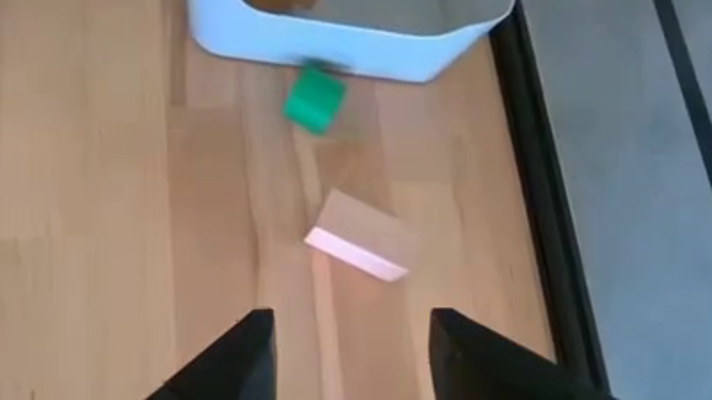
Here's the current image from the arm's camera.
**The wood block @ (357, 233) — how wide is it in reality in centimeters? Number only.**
3.5

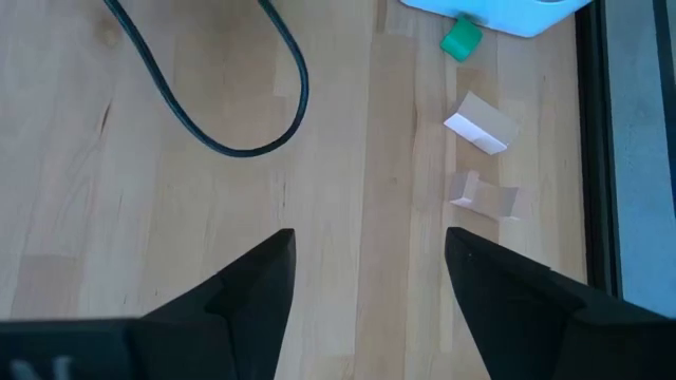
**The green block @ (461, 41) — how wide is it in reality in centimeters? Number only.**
3.2

